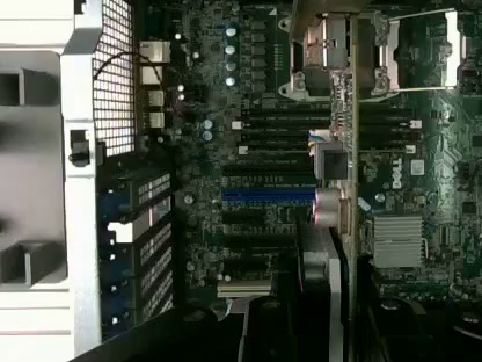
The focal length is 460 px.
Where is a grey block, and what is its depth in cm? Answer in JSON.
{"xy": [9, 85], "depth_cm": 37.8}
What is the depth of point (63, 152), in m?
0.40
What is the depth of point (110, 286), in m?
0.28
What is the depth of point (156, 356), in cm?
8.7
